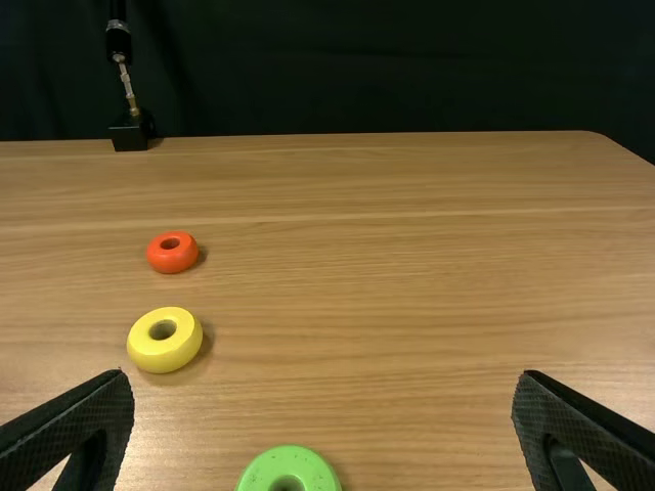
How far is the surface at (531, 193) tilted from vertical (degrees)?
90

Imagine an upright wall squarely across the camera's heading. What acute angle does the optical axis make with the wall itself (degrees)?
53

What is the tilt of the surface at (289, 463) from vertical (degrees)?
87

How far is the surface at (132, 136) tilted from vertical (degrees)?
15

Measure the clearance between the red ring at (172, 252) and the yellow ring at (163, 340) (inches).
2.4

